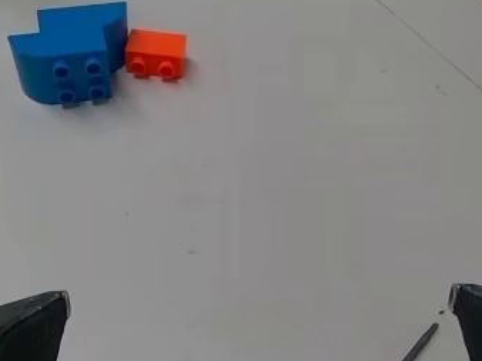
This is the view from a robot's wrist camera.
Question: In a mirrored copy of this image, which would be further left, the small orange block at (x=153, y=52) or the blue block at (x=67, y=62)?
Answer: The small orange block

Question: Suppose someone mistakenly exchanged the positions of the small orange block at (x=153, y=52) and the blue block at (x=67, y=62). Would the small orange block at (x=153, y=52) end up on the right or left of the blue block at (x=67, y=62) from this camera's view?
Answer: Left

